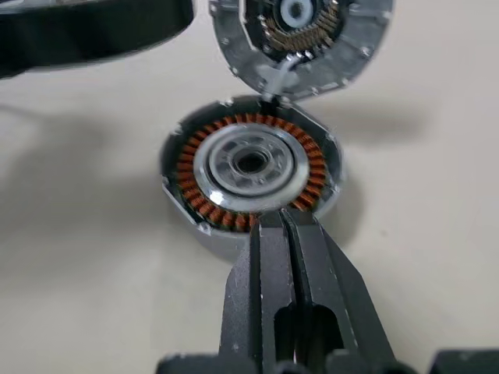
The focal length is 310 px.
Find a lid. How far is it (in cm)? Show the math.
Pixel: (297, 50)
Endpoints: (221, 50), (375, 50)
Apparent span = 375 - 221 = 154 px
Physical span ≈ 8.0 cm
Depth = focal length × physical span / apparent span = 310 × 8.0 / 154 = 16.1 cm
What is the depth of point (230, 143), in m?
0.167
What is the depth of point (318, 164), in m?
0.156
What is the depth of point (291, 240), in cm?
7.7
